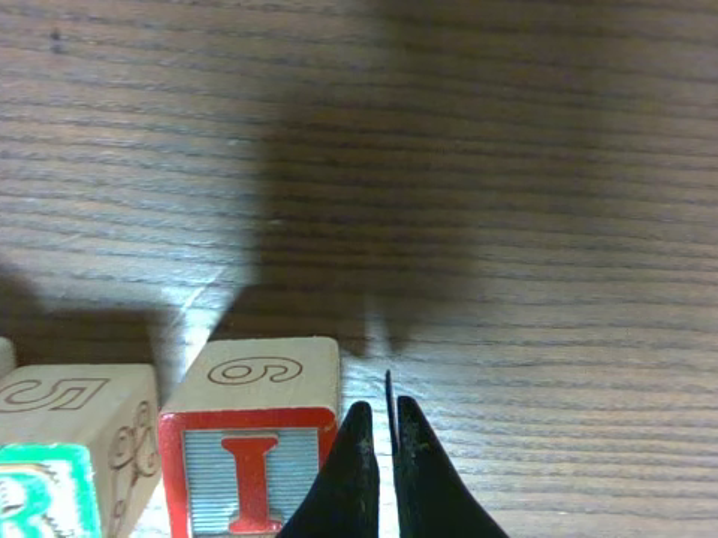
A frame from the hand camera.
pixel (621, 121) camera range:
10.1cm
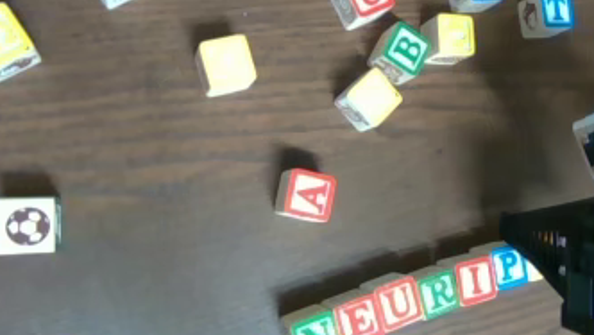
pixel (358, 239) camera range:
41.7cm
